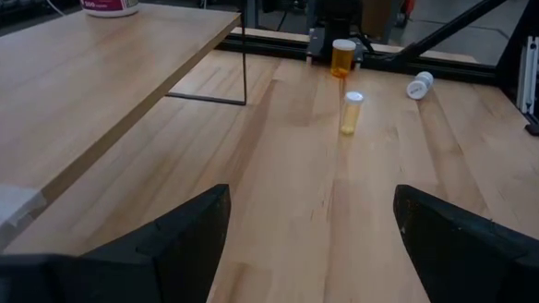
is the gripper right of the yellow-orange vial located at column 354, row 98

no

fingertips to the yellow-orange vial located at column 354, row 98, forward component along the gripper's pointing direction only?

32.9 cm

